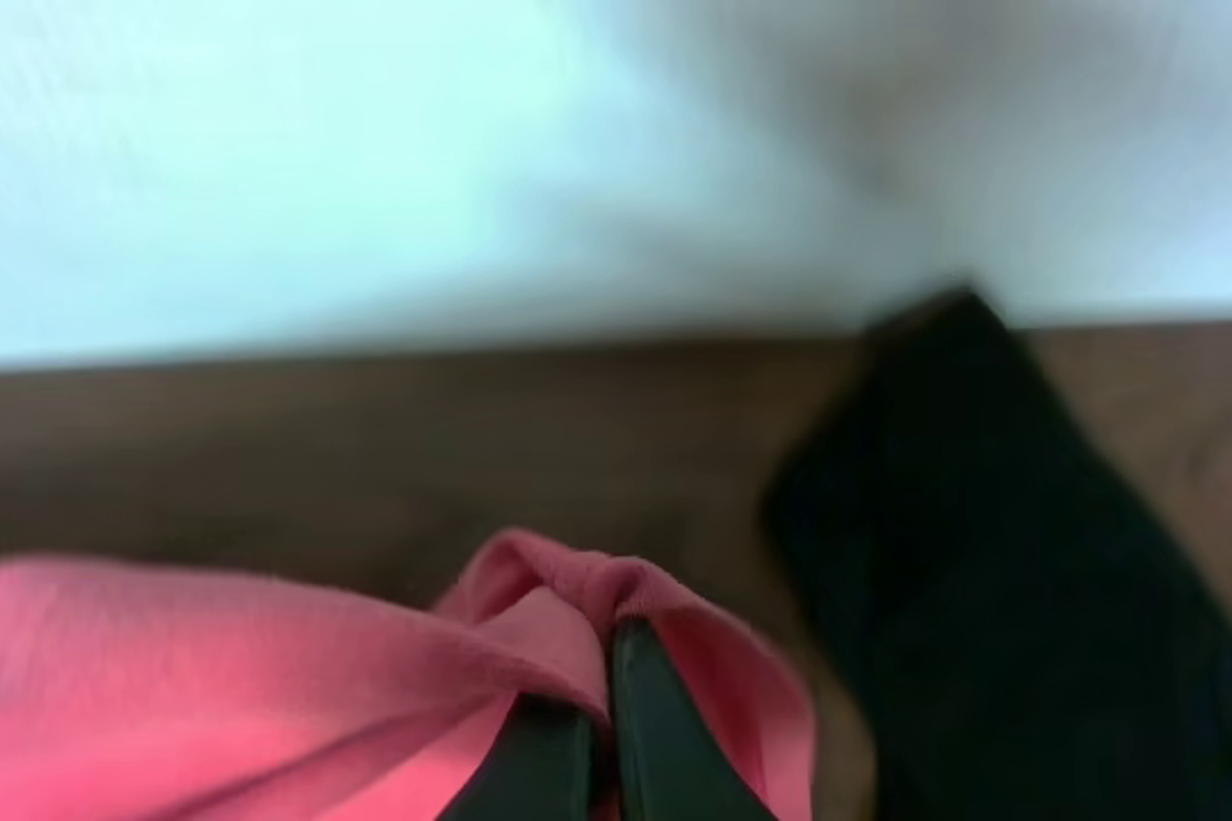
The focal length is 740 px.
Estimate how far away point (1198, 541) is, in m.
0.239
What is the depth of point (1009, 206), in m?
0.219
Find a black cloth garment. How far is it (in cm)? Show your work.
Pixel: (1073, 698)
Edge pixels: (881, 775), (1168, 534)
Size in the image = sqrt((1168 - 881)^2 + (775 - 534)^2) = 375 px
True size: about 11.5 cm
Depth = focal length * true size / size in the image = 740 * 11.5 / 375 = 22.7 cm
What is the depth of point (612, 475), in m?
0.262
